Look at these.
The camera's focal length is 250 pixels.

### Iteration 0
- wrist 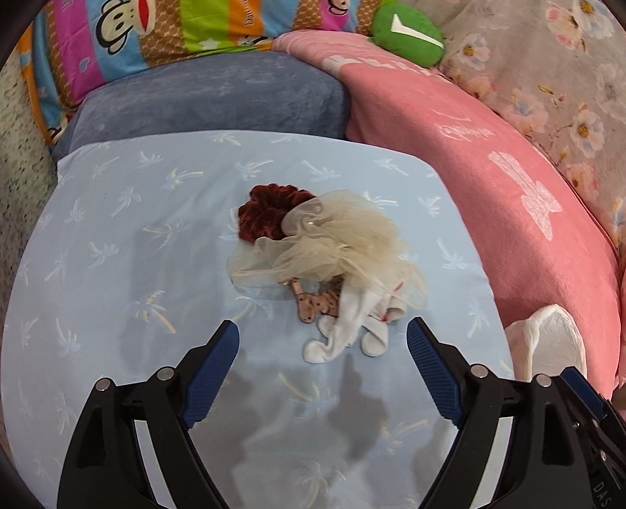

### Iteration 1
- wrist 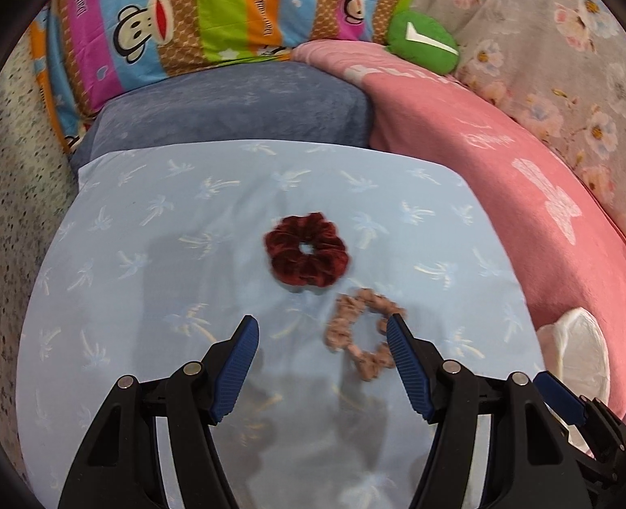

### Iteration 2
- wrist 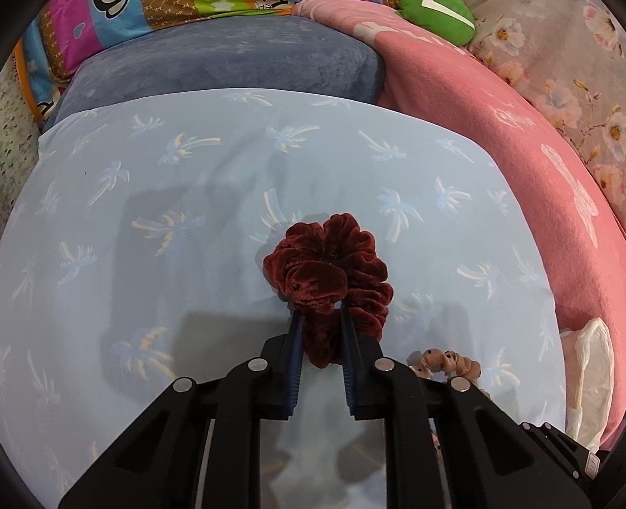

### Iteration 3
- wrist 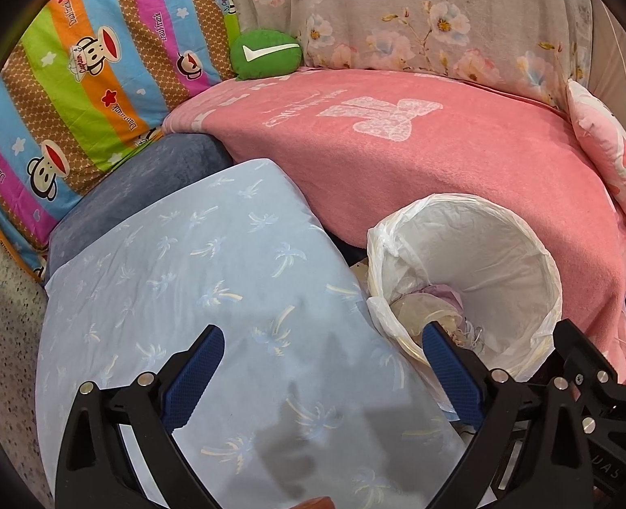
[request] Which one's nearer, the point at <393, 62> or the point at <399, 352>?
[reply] The point at <399, 352>.
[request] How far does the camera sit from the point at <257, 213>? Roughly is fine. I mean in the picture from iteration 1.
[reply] 10 inches.
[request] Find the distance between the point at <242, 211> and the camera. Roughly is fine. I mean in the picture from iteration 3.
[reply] 15 inches.
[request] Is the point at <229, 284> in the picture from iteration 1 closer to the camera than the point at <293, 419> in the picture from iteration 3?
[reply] No.
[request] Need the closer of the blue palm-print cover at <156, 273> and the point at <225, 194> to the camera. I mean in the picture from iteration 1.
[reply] The blue palm-print cover at <156, 273>.
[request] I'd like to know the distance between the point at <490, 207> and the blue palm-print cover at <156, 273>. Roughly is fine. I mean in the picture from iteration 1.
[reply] 21 inches.
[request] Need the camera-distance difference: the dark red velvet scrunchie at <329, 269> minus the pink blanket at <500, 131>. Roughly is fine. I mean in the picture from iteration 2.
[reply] -7 inches.
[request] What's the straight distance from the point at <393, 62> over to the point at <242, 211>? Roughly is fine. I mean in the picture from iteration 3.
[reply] 35 inches.
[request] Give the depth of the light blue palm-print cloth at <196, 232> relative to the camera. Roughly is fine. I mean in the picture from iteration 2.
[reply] 6 inches.
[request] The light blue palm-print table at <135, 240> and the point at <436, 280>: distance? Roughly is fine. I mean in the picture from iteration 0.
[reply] 13 inches.
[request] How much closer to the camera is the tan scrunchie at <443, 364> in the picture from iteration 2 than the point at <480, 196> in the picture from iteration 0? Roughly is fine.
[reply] 9 inches.
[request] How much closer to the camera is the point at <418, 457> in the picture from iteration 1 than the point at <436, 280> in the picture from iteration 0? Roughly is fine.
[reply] 5 inches.
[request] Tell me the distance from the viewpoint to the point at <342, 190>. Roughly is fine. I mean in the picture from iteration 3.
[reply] 18 inches.
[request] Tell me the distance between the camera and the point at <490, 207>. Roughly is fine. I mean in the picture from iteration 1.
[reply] 15 inches.
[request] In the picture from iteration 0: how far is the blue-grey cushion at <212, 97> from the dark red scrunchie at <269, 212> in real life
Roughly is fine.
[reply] 15 inches.
